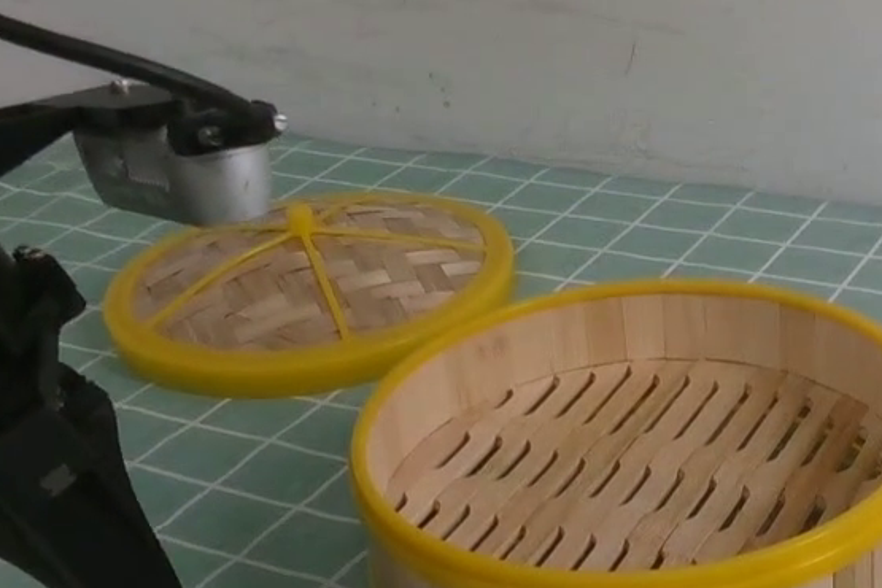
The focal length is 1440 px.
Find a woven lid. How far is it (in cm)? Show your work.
Pixel: (398, 282)
Opposite edges: (116, 347), (509, 243)
Apparent size = √((509 − 116)² + (347 − 243)²) = 407 px
Physical size ≈ 21.4 cm
Distance = focal length × physical size ÷ apparent size = 1440 × 21.4 ÷ 407 = 75.7 cm
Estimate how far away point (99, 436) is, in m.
0.390
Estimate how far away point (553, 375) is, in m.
0.634
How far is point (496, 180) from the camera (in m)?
0.955
